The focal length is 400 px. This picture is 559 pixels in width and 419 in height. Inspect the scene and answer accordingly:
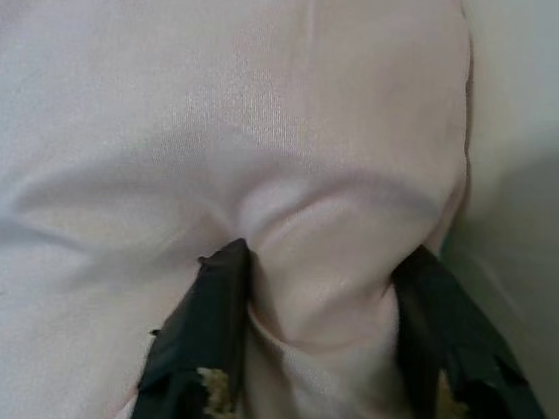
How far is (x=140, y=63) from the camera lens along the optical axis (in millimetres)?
98

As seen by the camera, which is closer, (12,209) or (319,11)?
(319,11)

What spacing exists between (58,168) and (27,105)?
24mm

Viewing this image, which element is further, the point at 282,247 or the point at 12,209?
the point at 12,209

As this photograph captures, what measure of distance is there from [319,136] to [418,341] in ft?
0.139

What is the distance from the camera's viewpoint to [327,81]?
8.3 centimetres

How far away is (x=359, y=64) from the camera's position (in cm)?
8.4

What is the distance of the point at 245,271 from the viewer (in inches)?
3.58

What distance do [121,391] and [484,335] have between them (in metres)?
0.083

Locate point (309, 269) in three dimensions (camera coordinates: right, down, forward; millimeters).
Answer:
(6, 12, 83)

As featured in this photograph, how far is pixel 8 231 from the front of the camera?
0.116 m

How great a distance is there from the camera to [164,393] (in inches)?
2.57

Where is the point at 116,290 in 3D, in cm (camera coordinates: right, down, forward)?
(-4.4, 2.2, 10.8)

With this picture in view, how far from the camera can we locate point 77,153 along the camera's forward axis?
3.98 inches

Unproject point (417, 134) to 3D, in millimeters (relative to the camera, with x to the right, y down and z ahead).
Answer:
(28, -15, 82)

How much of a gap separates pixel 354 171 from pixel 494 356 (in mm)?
39

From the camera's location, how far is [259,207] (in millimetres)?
89

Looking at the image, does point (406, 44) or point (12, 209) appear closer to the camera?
point (406, 44)

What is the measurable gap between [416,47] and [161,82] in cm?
5.8

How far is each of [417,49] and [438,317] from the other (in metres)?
0.057

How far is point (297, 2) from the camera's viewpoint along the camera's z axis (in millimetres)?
89
